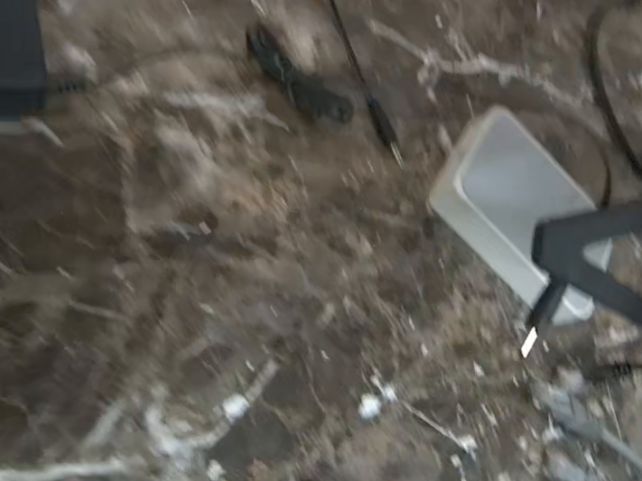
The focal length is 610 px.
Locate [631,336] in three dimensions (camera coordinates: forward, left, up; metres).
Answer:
(0.374, -0.189, -0.053)

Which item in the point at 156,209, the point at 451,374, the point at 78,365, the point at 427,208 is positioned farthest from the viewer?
the point at 427,208

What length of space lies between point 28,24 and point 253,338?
150 mm

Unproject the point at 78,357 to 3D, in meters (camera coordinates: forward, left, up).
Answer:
(0.229, 0.089, -0.039)

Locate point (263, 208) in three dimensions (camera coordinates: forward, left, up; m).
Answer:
(0.280, 0.027, 0.015)

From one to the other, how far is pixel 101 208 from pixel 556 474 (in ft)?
0.832

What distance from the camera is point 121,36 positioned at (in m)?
0.268

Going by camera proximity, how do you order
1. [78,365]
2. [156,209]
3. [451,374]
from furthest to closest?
[451,374]
[156,209]
[78,365]

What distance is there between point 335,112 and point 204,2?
8.3 centimetres

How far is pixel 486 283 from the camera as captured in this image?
331mm

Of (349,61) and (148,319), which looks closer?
(148,319)

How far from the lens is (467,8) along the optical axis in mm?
386

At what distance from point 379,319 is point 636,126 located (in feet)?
0.902

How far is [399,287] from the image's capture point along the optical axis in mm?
305

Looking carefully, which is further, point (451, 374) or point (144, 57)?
point (451, 374)

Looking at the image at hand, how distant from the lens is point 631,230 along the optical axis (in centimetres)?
20.8

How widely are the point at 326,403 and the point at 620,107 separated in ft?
1.036

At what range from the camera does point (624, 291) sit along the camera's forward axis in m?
0.210

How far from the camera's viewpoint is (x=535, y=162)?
34.2 centimetres

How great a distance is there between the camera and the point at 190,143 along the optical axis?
27.1 cm

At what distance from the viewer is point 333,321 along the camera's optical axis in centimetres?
28.3

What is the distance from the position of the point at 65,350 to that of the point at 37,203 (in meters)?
0.054
